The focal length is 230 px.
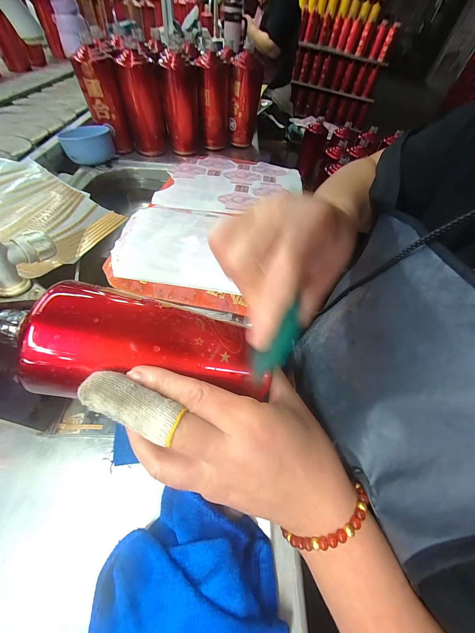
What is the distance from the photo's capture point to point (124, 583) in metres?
0.155

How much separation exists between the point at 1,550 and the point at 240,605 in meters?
0.184

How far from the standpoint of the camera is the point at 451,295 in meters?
0.150

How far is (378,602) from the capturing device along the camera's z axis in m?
0.133

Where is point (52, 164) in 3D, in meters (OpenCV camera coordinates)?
(-0.367, -0.302, 0.459)

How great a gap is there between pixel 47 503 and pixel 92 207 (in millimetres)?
468

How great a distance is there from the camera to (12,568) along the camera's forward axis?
171 millimetres

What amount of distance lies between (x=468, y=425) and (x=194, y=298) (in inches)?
11.18

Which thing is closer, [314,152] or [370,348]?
[370,348]

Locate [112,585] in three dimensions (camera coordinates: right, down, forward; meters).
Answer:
(-0.084, 0.182, 0.157)

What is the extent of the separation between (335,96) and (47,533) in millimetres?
2673

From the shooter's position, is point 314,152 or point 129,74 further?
point 314,152

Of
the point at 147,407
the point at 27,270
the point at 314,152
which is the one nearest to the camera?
the point at 147,407

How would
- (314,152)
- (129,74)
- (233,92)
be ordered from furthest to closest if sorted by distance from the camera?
1. (314,152)
2. (233,92)
3. (129,74)

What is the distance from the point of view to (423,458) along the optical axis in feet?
0.451

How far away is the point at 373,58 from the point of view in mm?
1558

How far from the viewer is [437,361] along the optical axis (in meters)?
0.144

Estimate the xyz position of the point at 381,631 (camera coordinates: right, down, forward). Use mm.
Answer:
(81, 177, 130)

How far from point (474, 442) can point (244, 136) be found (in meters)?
0.754

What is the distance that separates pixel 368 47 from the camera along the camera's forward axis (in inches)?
71.36

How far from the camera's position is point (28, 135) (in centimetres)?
48.5

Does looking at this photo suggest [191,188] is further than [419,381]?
Yes

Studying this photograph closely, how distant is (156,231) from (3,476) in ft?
1.151
